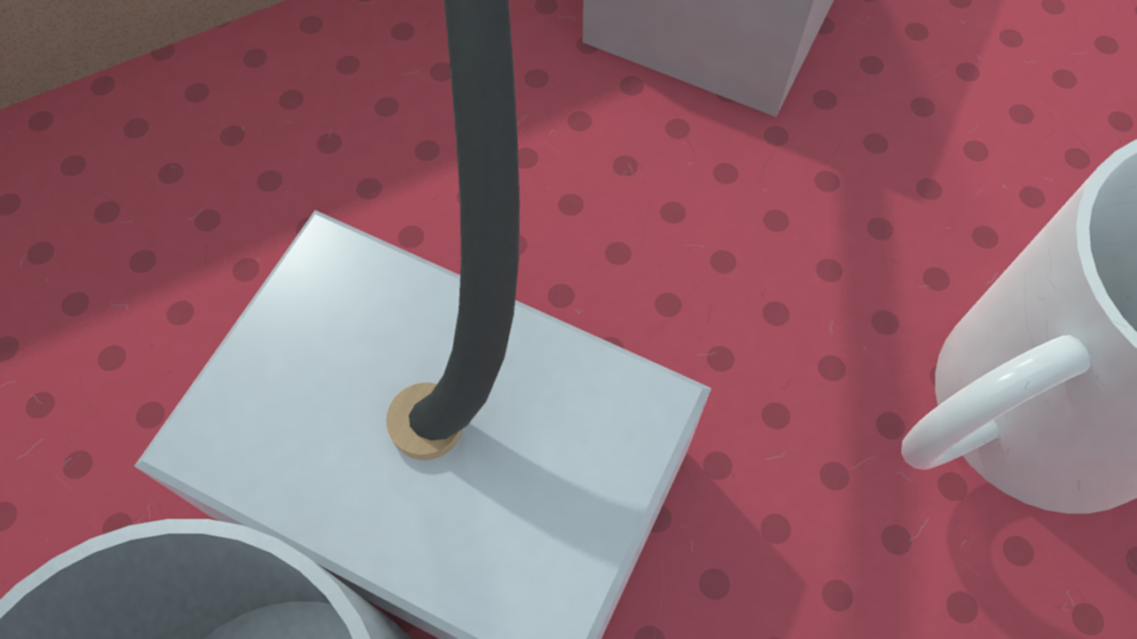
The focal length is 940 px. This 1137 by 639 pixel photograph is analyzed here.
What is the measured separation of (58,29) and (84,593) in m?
0.229

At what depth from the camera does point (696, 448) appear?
11.87 inches

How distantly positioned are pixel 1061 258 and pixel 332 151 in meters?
0.244

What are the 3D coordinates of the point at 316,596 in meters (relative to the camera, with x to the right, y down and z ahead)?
(-0.071, 0.078, 0.266)

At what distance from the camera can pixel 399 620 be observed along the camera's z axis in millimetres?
280

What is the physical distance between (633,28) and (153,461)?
22.2 cm

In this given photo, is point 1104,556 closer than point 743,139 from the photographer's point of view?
Yes

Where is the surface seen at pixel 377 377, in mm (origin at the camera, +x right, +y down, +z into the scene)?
(-50, 15, 248)

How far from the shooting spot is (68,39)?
347 mm

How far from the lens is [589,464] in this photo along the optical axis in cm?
23.8

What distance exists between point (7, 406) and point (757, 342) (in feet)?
0.812

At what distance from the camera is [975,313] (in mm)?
288

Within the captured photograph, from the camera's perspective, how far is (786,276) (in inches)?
12.89

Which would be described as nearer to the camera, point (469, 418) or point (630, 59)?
point (469, 418)

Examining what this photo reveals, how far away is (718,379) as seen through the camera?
0.311 metres

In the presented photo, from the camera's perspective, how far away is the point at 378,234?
335 mm

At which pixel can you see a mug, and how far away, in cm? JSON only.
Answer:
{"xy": [1086, 346], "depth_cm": 22.6}

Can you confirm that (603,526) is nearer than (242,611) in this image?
Yes
